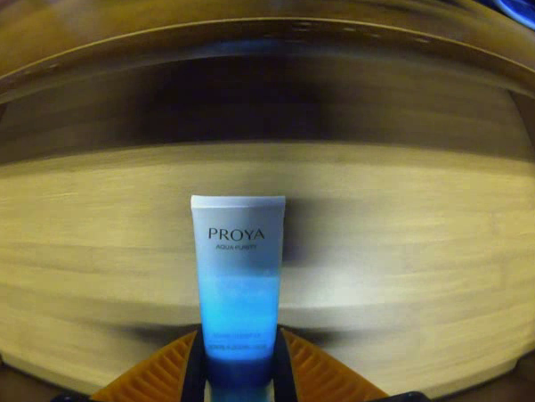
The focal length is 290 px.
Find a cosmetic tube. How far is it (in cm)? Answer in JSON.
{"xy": [238, 282], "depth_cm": 10.5}
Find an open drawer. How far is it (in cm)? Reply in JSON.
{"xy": [422, 265], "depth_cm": 12.6}
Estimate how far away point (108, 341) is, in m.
0.142
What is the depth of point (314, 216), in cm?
13.1
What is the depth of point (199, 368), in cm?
10.0
